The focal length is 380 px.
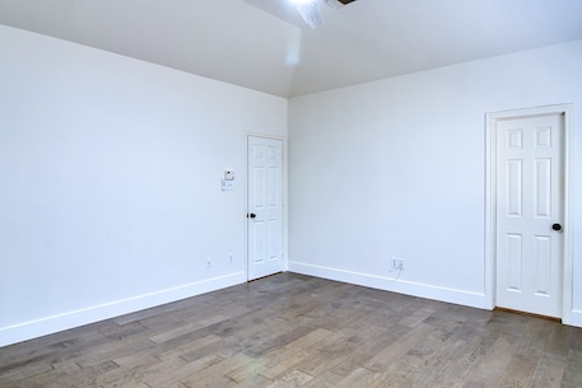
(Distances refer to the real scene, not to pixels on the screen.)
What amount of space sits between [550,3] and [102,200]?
4465 mm

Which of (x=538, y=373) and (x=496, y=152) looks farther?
(x=496, y=152)

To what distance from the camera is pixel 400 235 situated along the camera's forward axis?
4924 mm

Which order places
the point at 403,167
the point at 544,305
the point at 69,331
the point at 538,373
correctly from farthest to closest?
1. the point at 403,167
2. the point at 544,305
3. the point at 69,331
4. the point at 538,373

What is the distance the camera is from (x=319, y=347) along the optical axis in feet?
10.7

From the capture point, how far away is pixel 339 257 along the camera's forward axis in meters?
5.50

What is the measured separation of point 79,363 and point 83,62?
2.76m

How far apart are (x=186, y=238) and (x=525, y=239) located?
3.80 m

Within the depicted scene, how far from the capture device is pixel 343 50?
15.0ft

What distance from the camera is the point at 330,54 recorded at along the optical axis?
470 cm

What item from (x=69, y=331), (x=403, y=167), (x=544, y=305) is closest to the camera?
(x=69, y=331)

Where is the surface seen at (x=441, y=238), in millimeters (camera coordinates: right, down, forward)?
(1768, 533, 4619)

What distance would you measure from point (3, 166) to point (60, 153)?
48 cm

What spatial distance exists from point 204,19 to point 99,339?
3.26m

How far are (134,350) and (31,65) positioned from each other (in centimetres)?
267

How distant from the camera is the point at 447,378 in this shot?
9.13 feet

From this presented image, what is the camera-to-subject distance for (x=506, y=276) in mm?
4335

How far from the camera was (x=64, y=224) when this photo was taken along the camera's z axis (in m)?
3.51

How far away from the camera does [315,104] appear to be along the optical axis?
572 cm

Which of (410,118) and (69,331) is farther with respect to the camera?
(410,118)

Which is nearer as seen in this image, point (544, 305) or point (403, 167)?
point (544, 305)

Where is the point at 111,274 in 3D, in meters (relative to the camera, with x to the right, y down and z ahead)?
(-1.89, 0.84, 3.87)

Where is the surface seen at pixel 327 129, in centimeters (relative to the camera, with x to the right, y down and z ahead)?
(52, -94, 559)
